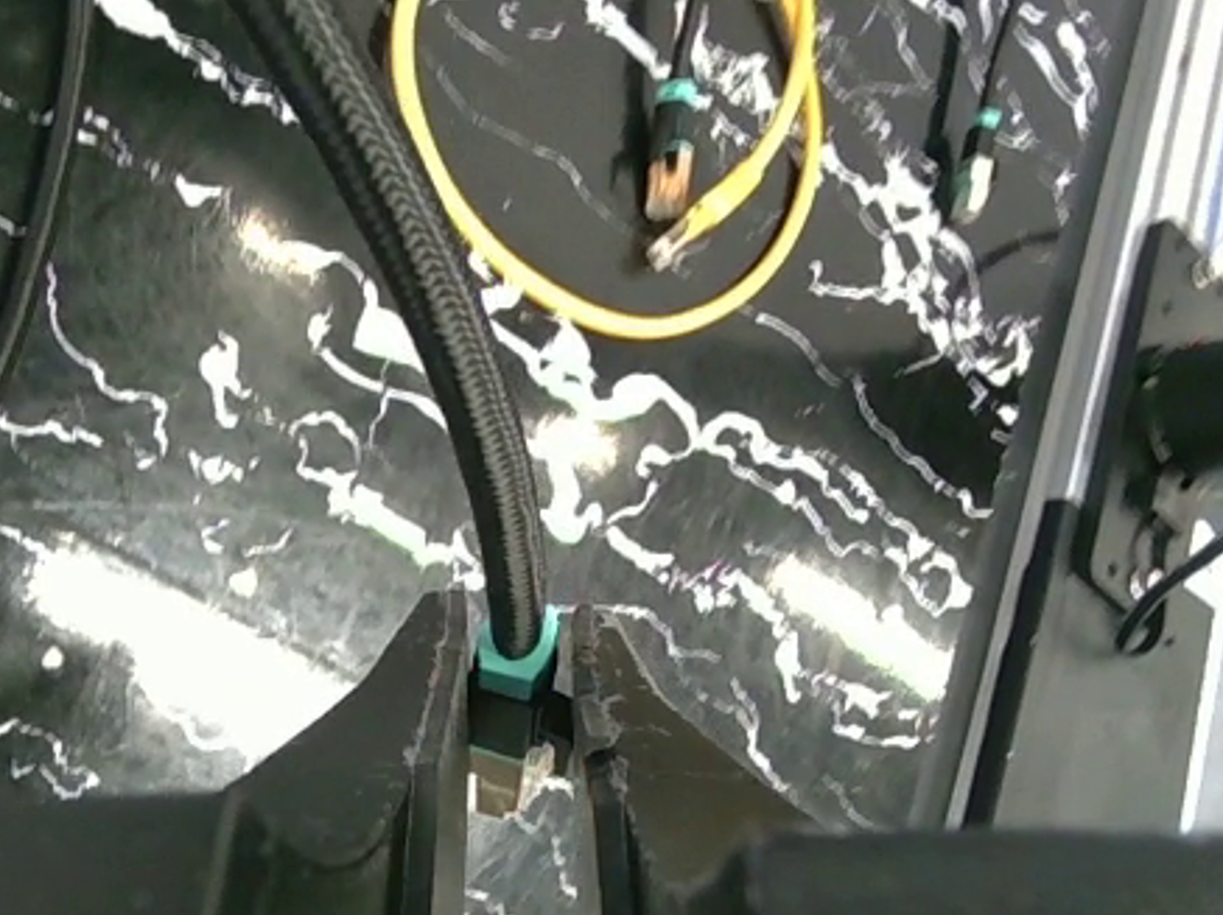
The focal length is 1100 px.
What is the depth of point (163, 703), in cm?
26.6
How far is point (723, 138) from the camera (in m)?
0.39
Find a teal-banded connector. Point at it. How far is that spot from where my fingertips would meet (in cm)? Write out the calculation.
Where the fingertips would meet: at (527, 639), depth: about 14.9 cm
Teal-banded connector: at (678, 102), depth: about 36.7 cm
Forward = object depth - fingertip depth = 36.7 - 14.9 = 21.8 cm
Right of the fingertips: about 4.8 cm
Down from the fingertips: about -15.3 cm
Straight-line distance = sqrt(forward^2 + right^2 + down^2) = sqrt(21.8^2 + 4.8^2 + (-15.3)^2) = 27.1 cm
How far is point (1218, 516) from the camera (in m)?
0.51
